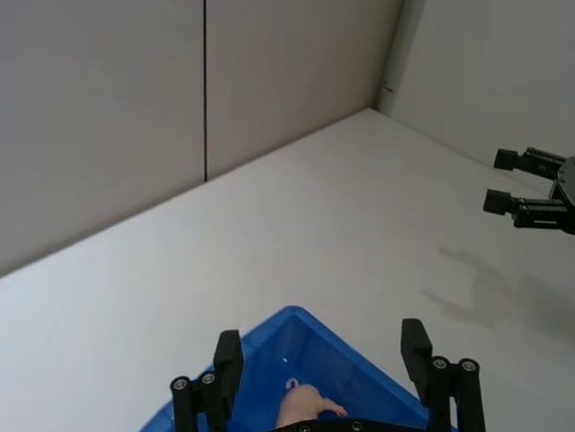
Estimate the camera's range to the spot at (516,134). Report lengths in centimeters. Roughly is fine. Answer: 63
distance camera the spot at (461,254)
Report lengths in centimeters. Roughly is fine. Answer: 50
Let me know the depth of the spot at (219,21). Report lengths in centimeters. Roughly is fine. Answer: 43
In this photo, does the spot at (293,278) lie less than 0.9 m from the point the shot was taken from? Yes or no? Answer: yes
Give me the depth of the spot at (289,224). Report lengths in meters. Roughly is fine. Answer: 0.50
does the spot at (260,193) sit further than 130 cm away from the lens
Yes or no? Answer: no
